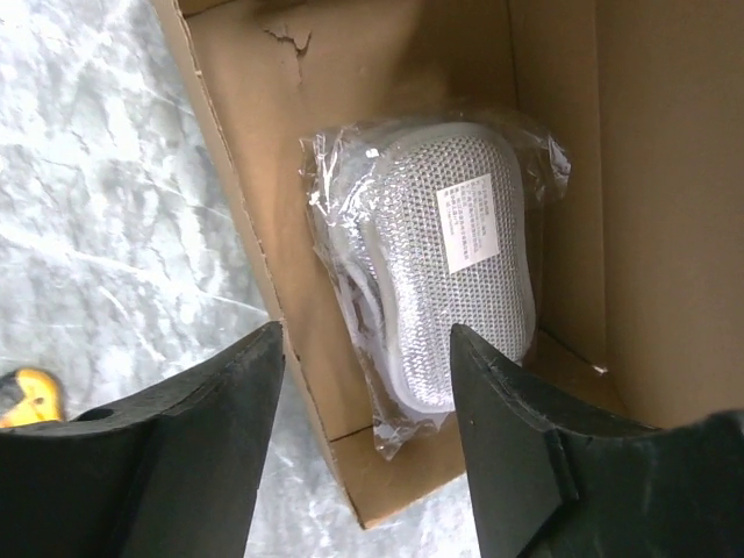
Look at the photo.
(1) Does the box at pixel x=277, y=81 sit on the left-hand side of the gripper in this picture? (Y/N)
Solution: Y
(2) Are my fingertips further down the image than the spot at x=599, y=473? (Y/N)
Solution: N.
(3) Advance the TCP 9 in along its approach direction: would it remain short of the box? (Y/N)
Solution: N
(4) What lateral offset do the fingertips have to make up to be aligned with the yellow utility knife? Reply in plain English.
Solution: Measured left/right from the fingertips, the yellow utility knife sits 5.9 in to the left.
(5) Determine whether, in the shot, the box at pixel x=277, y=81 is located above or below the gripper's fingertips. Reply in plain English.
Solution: The box at pixel x=277, y=81 appears above the gripper's fingertips in the shot.
